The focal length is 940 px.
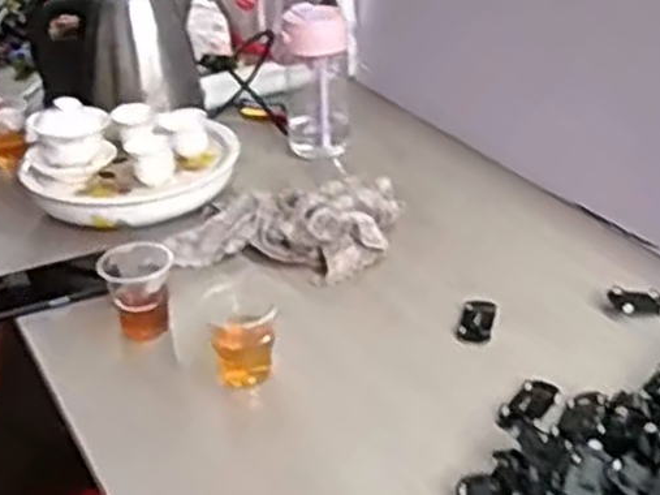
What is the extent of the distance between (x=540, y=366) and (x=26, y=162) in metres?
0.614

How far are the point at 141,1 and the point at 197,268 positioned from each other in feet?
1.300

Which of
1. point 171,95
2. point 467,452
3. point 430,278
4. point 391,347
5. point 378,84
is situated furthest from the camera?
point 378,84

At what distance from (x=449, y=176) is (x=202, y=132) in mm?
320

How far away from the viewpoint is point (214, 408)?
80.3 centimetres

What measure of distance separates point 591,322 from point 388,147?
0.523 m

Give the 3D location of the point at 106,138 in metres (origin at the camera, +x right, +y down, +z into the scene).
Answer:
(-0.254, -0.123, 1.072)

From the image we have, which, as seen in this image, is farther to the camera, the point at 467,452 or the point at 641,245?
the point at 641,245

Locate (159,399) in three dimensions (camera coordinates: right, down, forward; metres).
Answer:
(-0.146, 0.130, 0.811)

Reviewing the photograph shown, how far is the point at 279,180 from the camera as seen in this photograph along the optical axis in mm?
1174

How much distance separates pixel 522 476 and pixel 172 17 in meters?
0.784

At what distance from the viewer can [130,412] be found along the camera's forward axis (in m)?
0.793

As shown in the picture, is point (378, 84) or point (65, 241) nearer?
point (65, 241)

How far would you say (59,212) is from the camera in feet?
3.413

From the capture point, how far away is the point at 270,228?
0.999 meters

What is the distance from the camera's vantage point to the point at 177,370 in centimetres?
84.6

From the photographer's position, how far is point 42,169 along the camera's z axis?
1.058 metres

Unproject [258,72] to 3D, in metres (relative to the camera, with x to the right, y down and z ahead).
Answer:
(-0.101, -0.248, 1.337)

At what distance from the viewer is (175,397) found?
0.816 meters

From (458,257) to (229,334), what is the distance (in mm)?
295

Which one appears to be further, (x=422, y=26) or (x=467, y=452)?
(x=422, y=26)

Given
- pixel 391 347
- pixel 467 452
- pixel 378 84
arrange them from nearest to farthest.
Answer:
pixel 467 452, pixel 391 347, pixel 378 84

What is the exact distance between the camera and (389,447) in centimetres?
74.1
